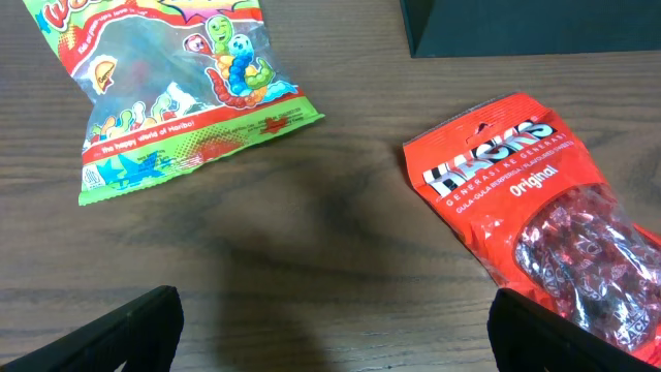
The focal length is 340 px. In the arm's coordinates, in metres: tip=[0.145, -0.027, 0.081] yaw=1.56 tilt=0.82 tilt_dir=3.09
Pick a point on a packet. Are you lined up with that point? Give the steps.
Packet: pixel (506, 175)
Going straight down, the gripper lands at: (322, 308)
Offset right in the picture: about 0.100 m
Offset up in the picture: about 0.070 m
Picture right, in the arm's axes = (cos(yaw), sin(yaw)) = (cos(1.56), sin(1.56)) = (0.011, 1.000)
Picture up, in the arm's axes = (-sin(yaw), cos(yaw)) = (-1.000, 0.011)
Move = offset right * picture right + offset up * picture up = 0.100 * (0.011, 1.000) + 0.070 * (-1.000, 0.011) = (-0.069, 0.101) m
New position = tip + move = (0.145, -0.027) + (-0.069, 0.101) = (0.076, 0.074) m
Length of the move = sqrt((-0.069)^2 + 0.101^2) = 0.122 m
Lined up (within 0.02 m)? 0.122 >= 0.02, so no
